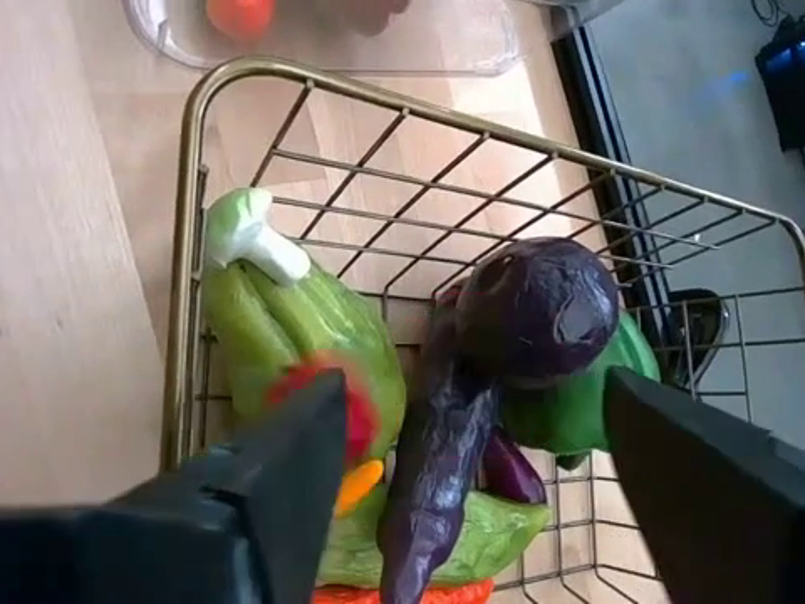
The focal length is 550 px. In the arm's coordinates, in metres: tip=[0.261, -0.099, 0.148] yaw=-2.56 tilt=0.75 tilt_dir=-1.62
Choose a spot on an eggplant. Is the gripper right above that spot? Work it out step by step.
Eggplant: at (540, 302)
Where the gripper would land: (273, 410)
Gap right in the image ≈ 0.078 m
Gap up in the image ≈ 0.040 m
Image right, in the arm's axes = (cos(yaw), sin(yaw)) = (cos(-2.56), sin(-2.56)) = (-0.836, -0.549)
Image up, in the arm's axes = (-sin(yaw), cos(yaw)) = (0.549, -0.836)
Move = gap right * image right + gap up * image up = 0.078 * (-0.836, -0.549) + 0.040 * (0.549, -0.836) = (-0.043, -0.076) m
New position = tip + move = (0.261, -0.099) + (-0.043, -0.076) = (0.218, -0.175) m
Length of the move = sqrt((-0.043)^2 + (-0.076)^2) = 0.087 m
Lined up (within 0.02 m)? 0.087 >= 0.02, so no
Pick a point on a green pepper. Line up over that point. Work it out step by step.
Green pepper: at (550, 416)
Where the gripper would land: (273, 410)
Gap right in the image ≈ 0.124 m
Gap up in the image ≈ -0.003 m
Image right, in the arm's axes = (cos(yaw), sin(yaw)) = (cos(-2.56), sin(-2.56)) = (-0.836, -0.549)
Image up, in the arm's axes = (-sin(yaw), cos(yaw)) = (0.549, -0.836)
Move = gap right * image right + gap up * image up = 0.124 * (-0.836, -0.549) + (-0.003) * (0.549, -0.836) = (-0.105, -0.066) m
New position = tip + move = (0.261, -0.099) + (-0.105, -0.066) = (0.156, -0.165) m
Length of the move = sqrt((-0.105)^2 + (-0.066)^2) = 0.124 m
Lined up before the move (within 0.02 m)? 0.124 >= 0.02, so no
